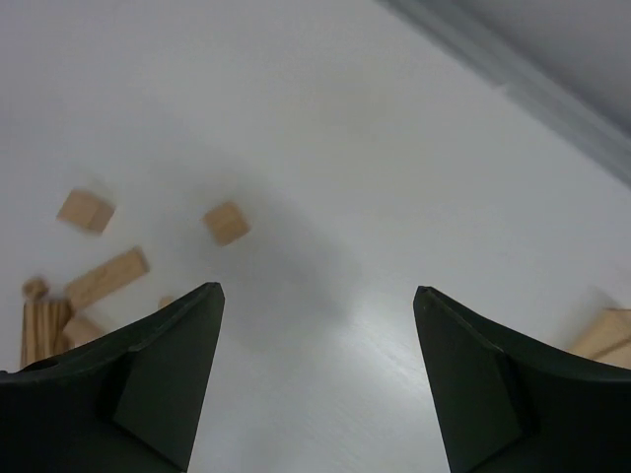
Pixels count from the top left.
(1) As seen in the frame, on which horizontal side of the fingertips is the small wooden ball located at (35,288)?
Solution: left
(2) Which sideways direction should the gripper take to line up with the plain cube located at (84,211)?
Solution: left
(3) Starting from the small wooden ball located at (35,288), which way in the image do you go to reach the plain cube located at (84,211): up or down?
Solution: up
